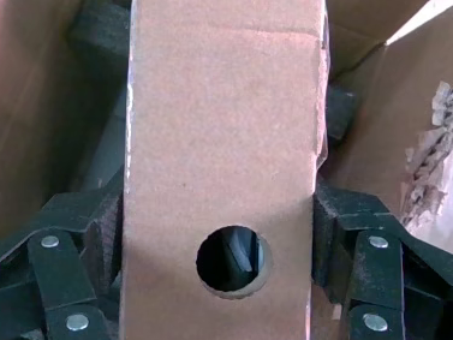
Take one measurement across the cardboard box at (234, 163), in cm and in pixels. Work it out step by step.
Physical size ≈ 5.0 cm
Endpoints: (126, 159), (316, 167)
Size in the image = sqrt((316 - 126)^2 + (167 - 159)^2) = 190 px
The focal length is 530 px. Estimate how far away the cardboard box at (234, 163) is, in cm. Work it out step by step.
Depth = focal length * physical size / size in the image = 530 * 5.0 / 190 = 13.9 cm
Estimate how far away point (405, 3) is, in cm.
35.6
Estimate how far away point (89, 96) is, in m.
0.559
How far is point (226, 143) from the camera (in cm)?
13.6
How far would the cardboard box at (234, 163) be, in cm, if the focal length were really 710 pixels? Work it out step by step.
Depth = focal length * physical size / size in the image = 710 * 5.0 / 190 = 18.7 cm
